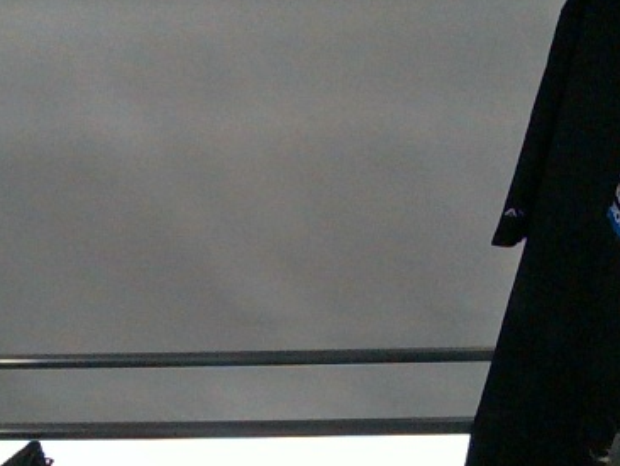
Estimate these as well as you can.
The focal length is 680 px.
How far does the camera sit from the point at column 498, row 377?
81.4 centimetres

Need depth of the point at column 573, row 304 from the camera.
74.0 centimetres

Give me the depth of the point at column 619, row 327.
68.5 centimetres

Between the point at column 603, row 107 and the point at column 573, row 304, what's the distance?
20.7 centimetres

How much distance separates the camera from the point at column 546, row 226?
72.5 centimetres

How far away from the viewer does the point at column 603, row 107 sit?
66.4 centimetres

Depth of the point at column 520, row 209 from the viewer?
72.7 centimetres

